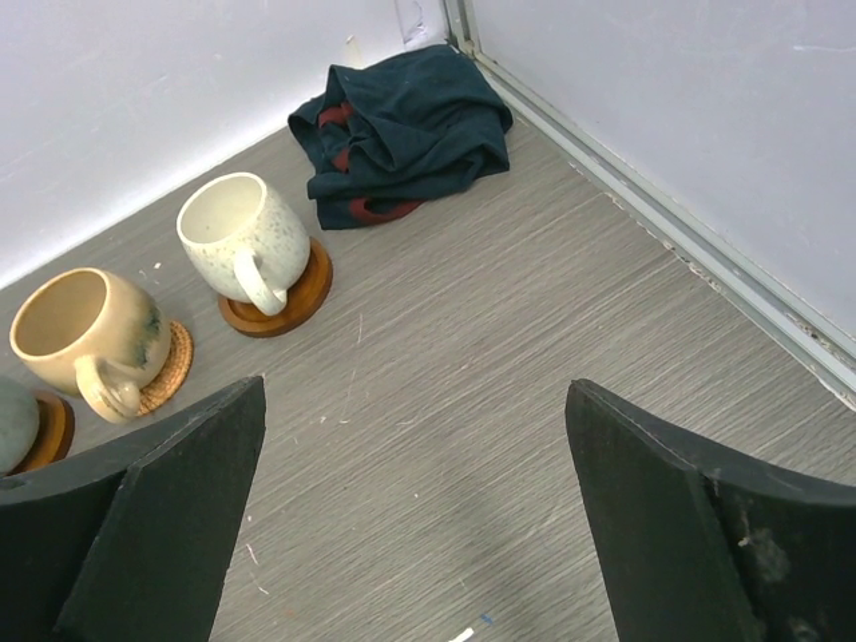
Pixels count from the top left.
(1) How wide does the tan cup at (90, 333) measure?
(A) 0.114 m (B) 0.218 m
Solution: A
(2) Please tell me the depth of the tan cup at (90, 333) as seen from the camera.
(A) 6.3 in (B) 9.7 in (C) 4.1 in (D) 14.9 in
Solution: D
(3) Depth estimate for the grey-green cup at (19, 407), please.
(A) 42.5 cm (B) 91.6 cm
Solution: A
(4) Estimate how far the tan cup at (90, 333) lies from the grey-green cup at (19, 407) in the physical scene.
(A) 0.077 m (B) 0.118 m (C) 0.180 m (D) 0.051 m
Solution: B
